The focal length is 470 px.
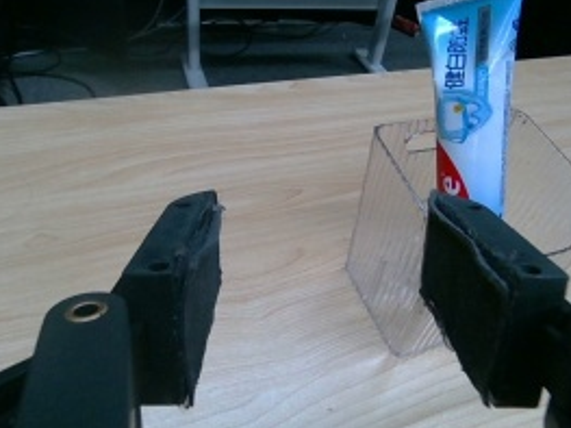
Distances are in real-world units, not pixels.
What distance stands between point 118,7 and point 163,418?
1392 mm

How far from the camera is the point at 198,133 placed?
16.93 inches

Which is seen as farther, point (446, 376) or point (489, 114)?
point (446, 376)

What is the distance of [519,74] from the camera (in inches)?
23.48

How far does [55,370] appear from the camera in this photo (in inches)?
2.19

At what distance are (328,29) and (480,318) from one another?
2.21 m

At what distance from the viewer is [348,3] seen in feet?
5.40

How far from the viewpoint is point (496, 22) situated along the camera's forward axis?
25.1cm

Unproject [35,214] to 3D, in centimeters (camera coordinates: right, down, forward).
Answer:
(-18.3, 0.0, 34.0)

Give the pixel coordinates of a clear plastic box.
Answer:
(383,235)

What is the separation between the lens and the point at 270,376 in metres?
0.28

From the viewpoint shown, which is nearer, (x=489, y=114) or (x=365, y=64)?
(x=489, y=114)

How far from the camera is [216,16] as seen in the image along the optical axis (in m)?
1.96

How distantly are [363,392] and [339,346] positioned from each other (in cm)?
3.1

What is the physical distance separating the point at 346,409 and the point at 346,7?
5.382ft

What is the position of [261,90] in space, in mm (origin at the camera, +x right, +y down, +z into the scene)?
(-26, -132, 498)

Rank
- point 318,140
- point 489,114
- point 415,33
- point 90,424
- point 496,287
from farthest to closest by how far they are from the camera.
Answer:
point 415,33 → point 318,140 → point 489,114 → point 496,287 → point 90,424

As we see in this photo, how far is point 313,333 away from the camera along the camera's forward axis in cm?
30.1
